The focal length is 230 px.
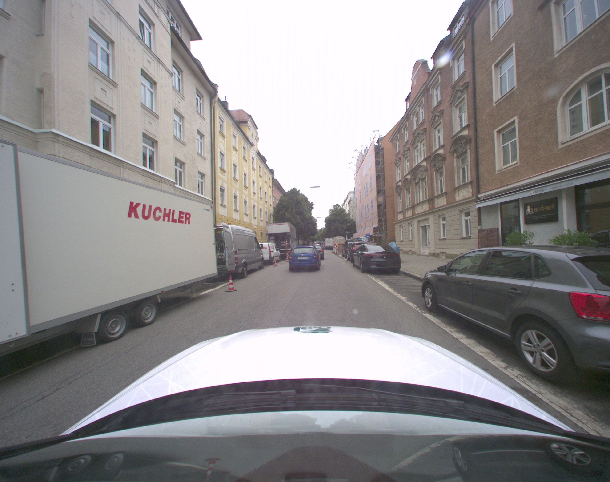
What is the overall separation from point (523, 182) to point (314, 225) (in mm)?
46836

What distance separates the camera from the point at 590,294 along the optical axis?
2135mm

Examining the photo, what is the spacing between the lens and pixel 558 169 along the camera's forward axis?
27.8ft

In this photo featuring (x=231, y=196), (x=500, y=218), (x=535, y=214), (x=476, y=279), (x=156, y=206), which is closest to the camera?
(x=476, y=279)

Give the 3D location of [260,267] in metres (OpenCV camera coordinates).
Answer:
(-3.10, 1.75, 14.62)

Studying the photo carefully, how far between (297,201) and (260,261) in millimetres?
30085

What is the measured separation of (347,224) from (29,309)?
56.7 metres

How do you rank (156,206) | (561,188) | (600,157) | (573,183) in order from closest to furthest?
(156,206)
(600,157)
(573,183)
(561,188)

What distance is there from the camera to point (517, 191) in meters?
10.4

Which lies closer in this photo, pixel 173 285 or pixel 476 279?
pixel 476 279

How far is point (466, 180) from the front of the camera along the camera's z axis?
48.4 feet

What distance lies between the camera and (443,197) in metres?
16.9

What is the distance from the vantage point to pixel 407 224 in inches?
944

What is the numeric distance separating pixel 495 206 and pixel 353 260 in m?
8.01

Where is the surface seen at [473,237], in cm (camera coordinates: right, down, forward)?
(977, -14, 1360)

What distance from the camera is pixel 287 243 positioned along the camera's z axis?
971 inches

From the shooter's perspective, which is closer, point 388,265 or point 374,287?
point 374,287

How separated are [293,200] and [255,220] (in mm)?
11533

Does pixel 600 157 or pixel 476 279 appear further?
pixel 600 157

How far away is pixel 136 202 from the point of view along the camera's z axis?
453 cm

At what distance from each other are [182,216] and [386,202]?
96.6ft

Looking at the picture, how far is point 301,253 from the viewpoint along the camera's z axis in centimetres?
1218

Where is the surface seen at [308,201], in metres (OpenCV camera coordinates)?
(-0.12, -11.92, 72.98)
